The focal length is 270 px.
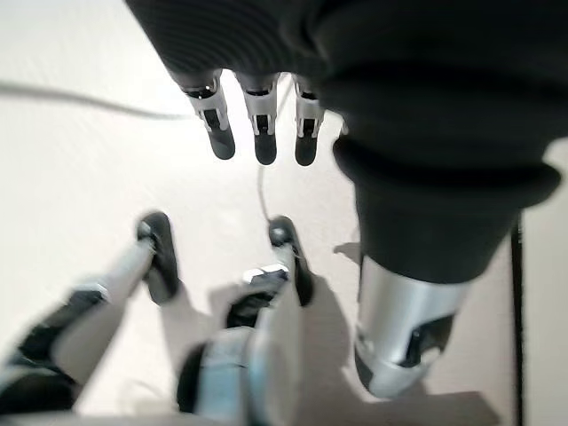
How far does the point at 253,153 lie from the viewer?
1.871ft

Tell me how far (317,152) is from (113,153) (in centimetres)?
43.1

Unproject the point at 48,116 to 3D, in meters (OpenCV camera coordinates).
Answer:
(-0.487, -0.248, 0.588)

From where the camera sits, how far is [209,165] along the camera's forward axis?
57.6 centimetres

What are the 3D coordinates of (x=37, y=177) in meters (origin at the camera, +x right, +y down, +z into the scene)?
(-0.525, -0.122, 0.605)

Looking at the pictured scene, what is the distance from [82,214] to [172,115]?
0.29 metres

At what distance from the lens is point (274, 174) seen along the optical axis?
0.57 metres

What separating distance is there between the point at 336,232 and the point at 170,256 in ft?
1.14

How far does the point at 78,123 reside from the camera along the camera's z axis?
0.59 metres

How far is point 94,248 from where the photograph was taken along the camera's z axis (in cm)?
61.2

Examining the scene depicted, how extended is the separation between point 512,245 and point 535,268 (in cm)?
5.8

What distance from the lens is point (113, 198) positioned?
0.60 metres

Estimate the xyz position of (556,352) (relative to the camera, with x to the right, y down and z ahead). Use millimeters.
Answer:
(540, 231, 532)

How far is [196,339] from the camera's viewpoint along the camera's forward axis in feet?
2.05

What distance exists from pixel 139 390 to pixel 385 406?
1.846 ft

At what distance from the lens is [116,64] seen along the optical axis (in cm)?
57.0

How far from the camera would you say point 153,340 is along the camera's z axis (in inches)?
24.98

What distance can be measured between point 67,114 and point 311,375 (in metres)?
0.77
